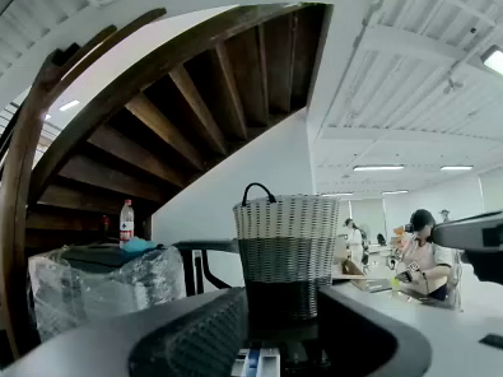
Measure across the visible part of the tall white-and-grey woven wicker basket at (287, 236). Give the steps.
Actual size ≈ 33.2 cm
Edges: (240, 250), (331, 261)
Size in pixels = √((331 − 240)² + (261 − 250)²) = 92 px
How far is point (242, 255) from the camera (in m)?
0.70
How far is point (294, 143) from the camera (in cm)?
218.4
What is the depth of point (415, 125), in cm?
277.5
